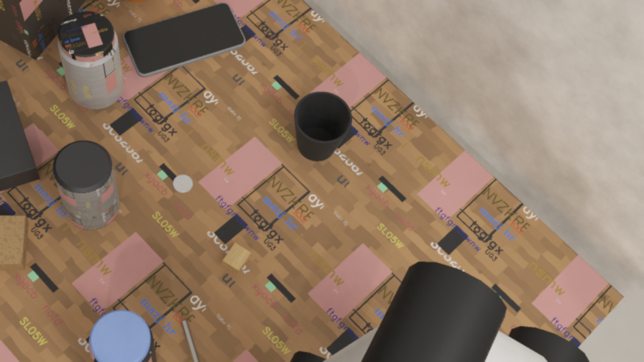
- whats closer to the camera the can at pixel x=86, y=184 or the cup at pixel x=320, y=124
- The can is closer.
- Please report the distance between the lens and the coin at pixel x=182, y=183. Answer in meters.
- Close to 1.21 meters.
- please estimate depth for the surface at x=4, y=232
Answer in meters.
- Maybe 1.13 meters.
- the camera and the phone at pixel x=183, y=39 less than 1.7 meters apart?
- yes
- Estimate how far from the lens the surface at x=292, y=303 is. Answer in meters.
- 1.16 meters, roughly.
